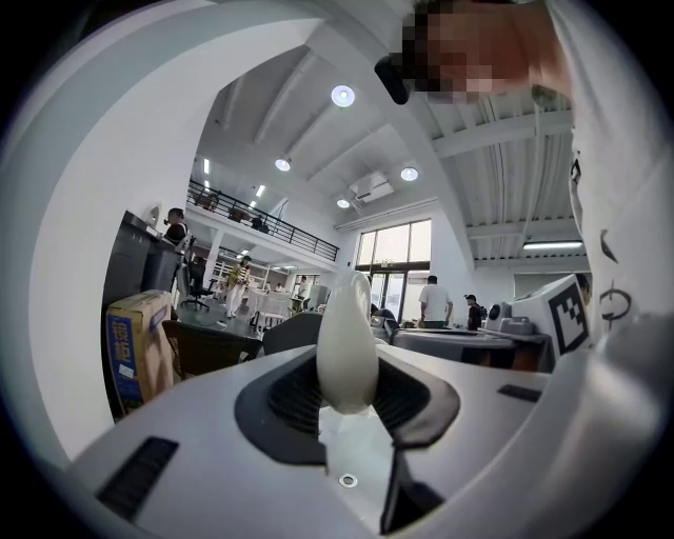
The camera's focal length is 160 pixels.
### Can you tell how far the point at x=342, y=190 is from the camera? A rough figure will do.
About 6.1m

### If you measured from the camera, how much farther would the point at x=345, y=192 be than the point at x=202, y=206? A rough figure will do.
About 1.9m

### Going by depth from the camera, is the point at x=362, y=191 the nearer one relative to the point at x=353, y=352? Yes or no?
No

### distance camera the point at x=252, y=176
A rough figure will do.
About 4.6m

### Give the depth of the point at x=349, y=288 relative to the camera. A rough figure will do.
About 0.1m

### What is the distance between the point at x=362, y=191 and the point at x=353, y=352, measured point to point? A rough figure will do.
About 5.8m

